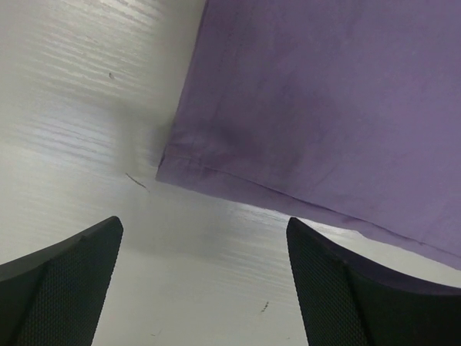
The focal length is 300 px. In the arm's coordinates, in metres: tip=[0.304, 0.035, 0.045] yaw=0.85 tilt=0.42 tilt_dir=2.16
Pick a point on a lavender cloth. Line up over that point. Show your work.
Lavender cloth: at (319, 112)
Spot straight below the gripper: (198, 194)
Offset right in the image ≈ 0.066 m
Offset up in the image ≈ 0.046 m
Image right, in the arm's axes = (cos(yaw), sin(yaw)) = (cos(0.85), sin(0.85)) = (0.660, 0.751)
Image up, in the arm's axes = (-sin(yaw), cos(yaw)) = (-0.751, 0.660)
Move = offset right * image right + offset up * image up = 0.066 * (0.660, 0.751) + 0.046 * (-0.751, 0.660) = (0.009, 0.080) m
New position = tip + move = (0.304, 0.035) + (0.009, 0.080) = (0.313, 0.115) m
Length of the move = sqrt(0.009^2 + 0.080^2) = 0.081 m
Lined up before the move (within 0.02 m)? 0.081 >= 0.02, so no
